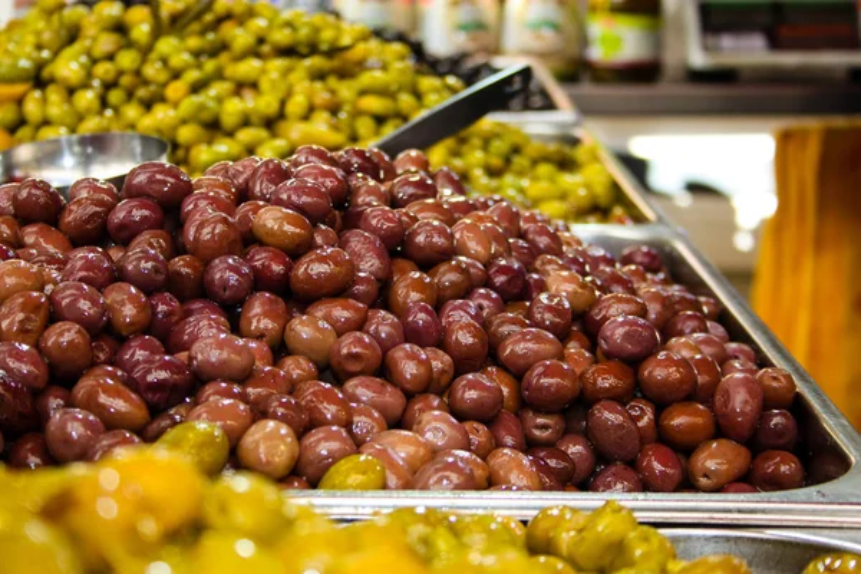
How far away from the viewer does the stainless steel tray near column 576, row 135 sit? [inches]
41.0 in.
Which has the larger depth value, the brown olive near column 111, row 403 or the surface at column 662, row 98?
The surface at column 662, row 98.
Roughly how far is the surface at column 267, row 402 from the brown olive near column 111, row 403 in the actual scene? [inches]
2.2 in.
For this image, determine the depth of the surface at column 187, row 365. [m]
0.590 m.
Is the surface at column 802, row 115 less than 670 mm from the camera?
No.
